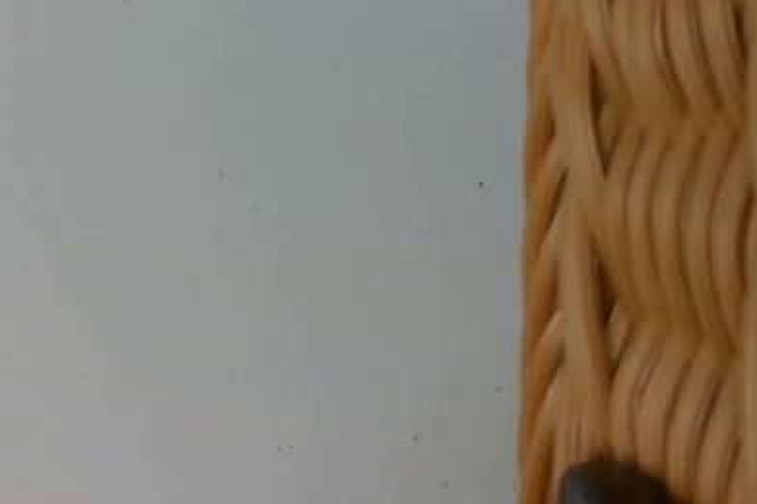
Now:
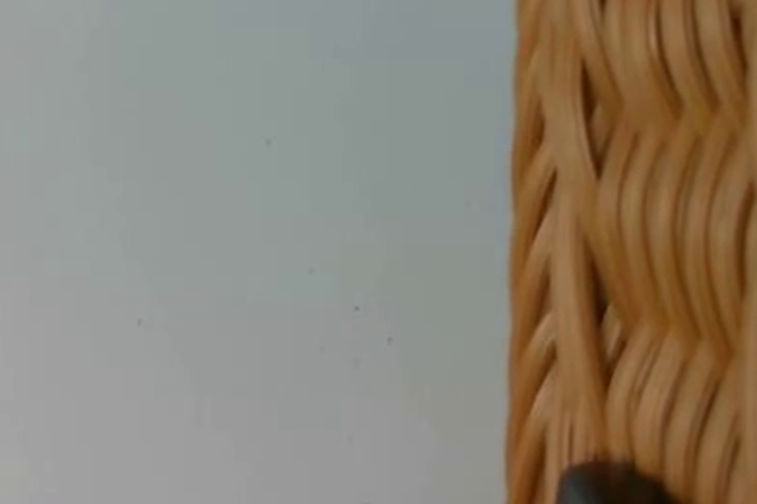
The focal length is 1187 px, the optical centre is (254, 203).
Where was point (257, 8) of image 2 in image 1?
out of view
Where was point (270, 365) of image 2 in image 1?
[130, 233]
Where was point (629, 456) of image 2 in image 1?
on the gripper
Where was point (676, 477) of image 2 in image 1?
on the gripper
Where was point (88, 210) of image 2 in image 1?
out of view
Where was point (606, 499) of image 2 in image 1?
on the gripper
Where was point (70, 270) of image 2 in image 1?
out of view
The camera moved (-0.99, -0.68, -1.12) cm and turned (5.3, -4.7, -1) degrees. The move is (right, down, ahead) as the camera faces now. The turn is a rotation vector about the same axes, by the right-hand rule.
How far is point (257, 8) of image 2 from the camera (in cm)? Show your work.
Match in image 1: out of view, so can't triangulate
Estimated depth ≈ 30.5 cm
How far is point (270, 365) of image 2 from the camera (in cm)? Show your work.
Match in image 1: (130, 233)
Lens distortion: small
Without the rotation = (130, 233) rotated by (-5.3, 4.7, 1) degrees = (226, 342)
Disparity in x = 226 − 270 = -44 px
Pixels from centre = 226 − 254 = -28 px
Depth = (focal length × move right − pixels from centre × move ahead) / disparity = (1187 × (-0.99) − (-28) × (-1.12)) / (-44) = (-1175.13 − 31.36) / (-44) = -1206.49 / (-44) = 27.4 cm
